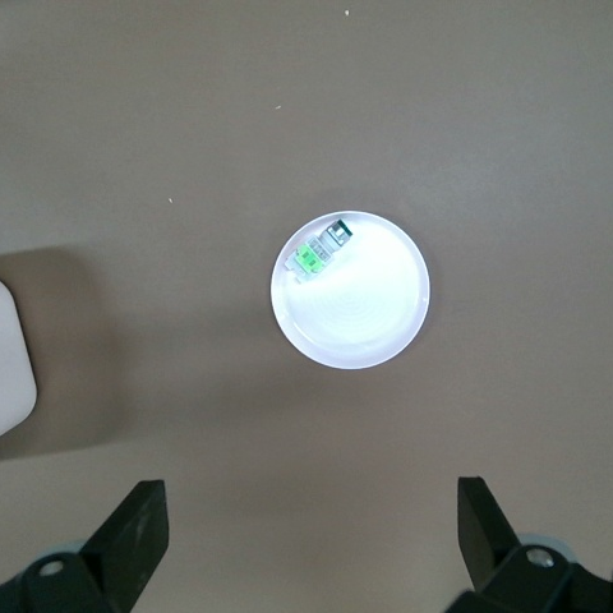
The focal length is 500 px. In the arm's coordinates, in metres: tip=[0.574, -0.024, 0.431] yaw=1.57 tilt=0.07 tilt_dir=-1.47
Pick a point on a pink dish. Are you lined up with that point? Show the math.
Pink dish: pixel (368, 326)
Going straight down, the gripper lands at: (357, 314)
Error right in the image ≈ 0.014 m
Error up in the image ≈ -0.014 m
Image right, in the arm's axes = (cos(yaw), sin(yaw)) = (cos(1.57), sin(1.57)) = (0.001, 1.000)
Image up, in the arm's axes = (-sin(yaw), cos(yaw)) = (-1.000, 0.001)
Move = error right * image right + error up * image up = 0.014 * (0.001, 1.000) + (-0.014) * (-1.000, 0.001) = (0.014, 0.014) m
Goal = tip + move = (0.574, -0.024) + (0.014, 0.014) = (0.588, -0.010) m
Length of the move = sqrt(0.014^2 + 0.014^2) = 0.01980 m
Lined up (within 0.02 m)? 0.01980 < 0.02, so yes
